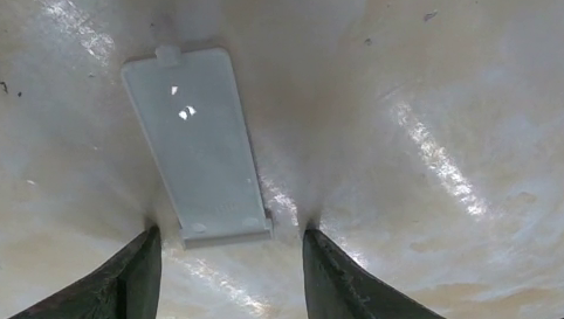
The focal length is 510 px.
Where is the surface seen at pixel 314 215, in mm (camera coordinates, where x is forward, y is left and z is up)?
(144, -9, -16)

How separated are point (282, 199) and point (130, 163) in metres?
0.042

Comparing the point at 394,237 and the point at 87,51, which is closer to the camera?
the point at 87,51

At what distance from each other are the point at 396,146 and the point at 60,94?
0.081 metres

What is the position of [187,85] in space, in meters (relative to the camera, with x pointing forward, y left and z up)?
(0.112, 0.021, 0.016)

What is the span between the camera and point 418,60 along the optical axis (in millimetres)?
111

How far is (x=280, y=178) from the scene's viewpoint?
5.23 inches

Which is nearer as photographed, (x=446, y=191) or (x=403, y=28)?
(x=403, y=28)

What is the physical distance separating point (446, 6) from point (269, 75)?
3.8 cm

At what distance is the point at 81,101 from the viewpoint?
11.2cm

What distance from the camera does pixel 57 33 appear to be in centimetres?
10.0

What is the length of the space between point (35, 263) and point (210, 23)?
0.326 ft

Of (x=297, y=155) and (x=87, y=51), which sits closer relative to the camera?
(x=87, y=51)

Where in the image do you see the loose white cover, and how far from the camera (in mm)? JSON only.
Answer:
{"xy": [199, 144], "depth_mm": 123}

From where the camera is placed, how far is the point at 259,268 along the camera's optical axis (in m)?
0.159

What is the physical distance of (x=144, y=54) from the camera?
0.105m

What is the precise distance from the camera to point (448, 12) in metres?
0.104

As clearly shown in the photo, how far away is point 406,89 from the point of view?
0.381 feet
